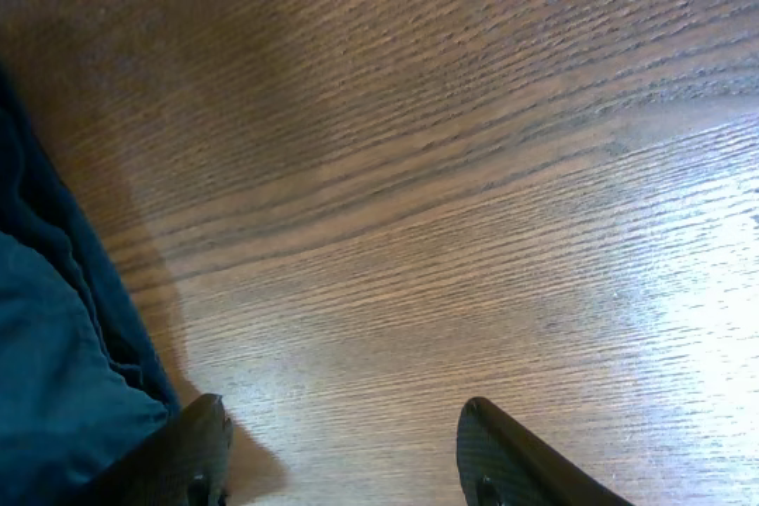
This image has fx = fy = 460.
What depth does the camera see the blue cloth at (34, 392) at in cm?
about 23.2 cm

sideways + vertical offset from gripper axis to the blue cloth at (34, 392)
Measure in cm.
left: 15.9 cm; down: 9.2 cm

